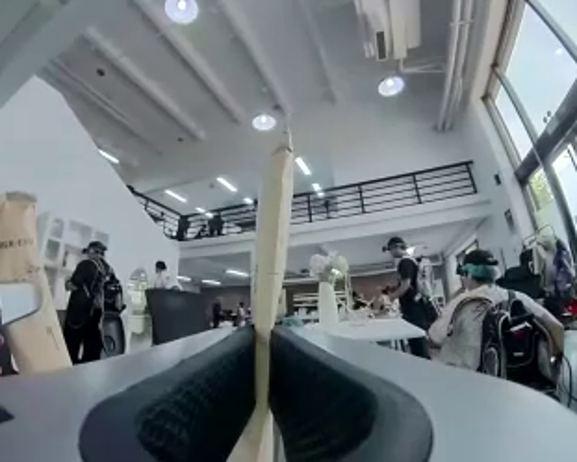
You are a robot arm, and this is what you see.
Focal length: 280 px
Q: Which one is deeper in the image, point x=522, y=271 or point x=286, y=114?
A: point x=286, y=114
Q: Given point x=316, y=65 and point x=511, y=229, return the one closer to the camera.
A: point x=511, y=229
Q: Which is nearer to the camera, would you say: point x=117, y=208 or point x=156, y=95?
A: point x=117, y=208
